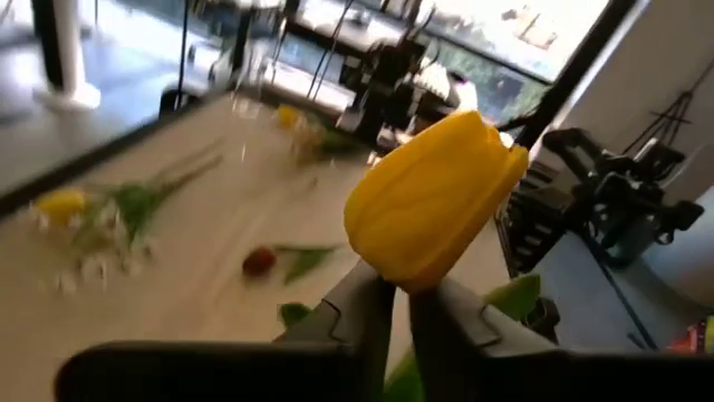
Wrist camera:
- For the surface at (x=13, y=314) and the surface at (x=376, y=317), whose distance to the camera is larger?
- The surface at (x=13, y=314)
- For the surface at (x=34, y=69) and the surface at (x=242, y=275), whose distance to the camera is larger?
- The surface at (x=34, y=69)
- For the surface at (x=206, y=168) and the surface at (x=682, y=283), whose distance to the camera is larger?
- The surface at (x=682, y=283)
- Distance between the surface at (x=242, y=275) and the surface at (x=206, y=168) please
- About 24.5 cm
- Please report the distance between the lens and the surface at (x=200, y=220).
- About 53.5 cm
- How far apart are the surface at (x=376, y=317) and the surface at (x=682, y=283) in real space, point to point?
- About 379.9 cm
